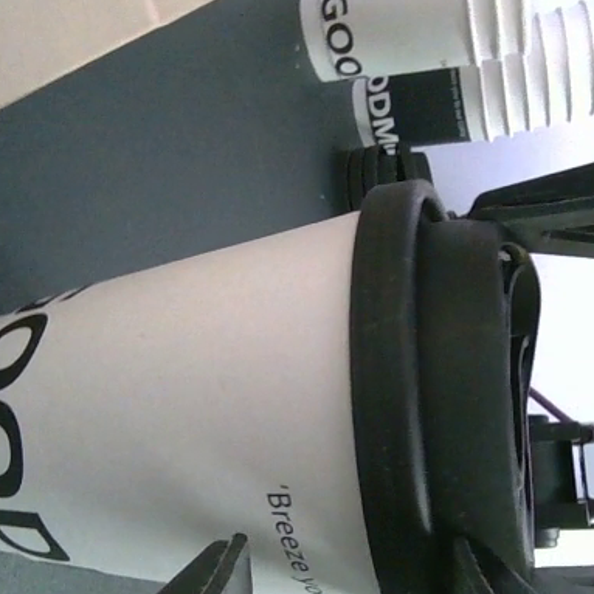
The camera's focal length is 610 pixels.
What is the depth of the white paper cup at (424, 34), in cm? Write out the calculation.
True size: about 14.7 cm
Opposite edges: (304, 34), (528, 34)
Size in the image = 528 - 304 = 224 px
Depth = focal length * true size / size in the image = 610 * 14.7 / 224 = 40.0 cm
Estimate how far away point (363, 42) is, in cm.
40.6
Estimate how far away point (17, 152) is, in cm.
16.3
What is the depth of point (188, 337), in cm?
10.4
